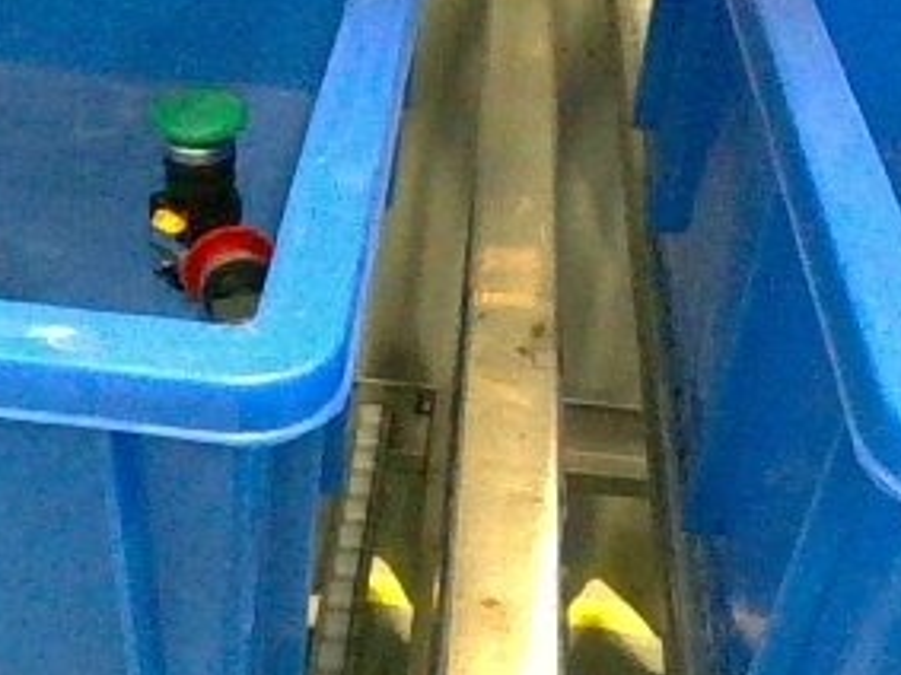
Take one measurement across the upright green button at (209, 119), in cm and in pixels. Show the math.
Physical size ≈ 4.1 cm
Endpoints: (151, 119), (246, 119)
Size in pixels = 246 - 151 = 95 px
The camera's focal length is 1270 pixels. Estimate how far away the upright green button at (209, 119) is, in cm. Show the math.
Depth = focal length · physical size / size in pixels = 1270 · 4.1 / 95 = 54.8 cm
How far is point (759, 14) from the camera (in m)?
0.35
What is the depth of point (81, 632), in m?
0.29
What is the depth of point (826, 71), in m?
0.33
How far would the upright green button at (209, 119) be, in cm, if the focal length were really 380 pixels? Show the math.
Depth = focal length · physical size / size in pixels = 380 · 4.1 / 95 = 16.4 cm
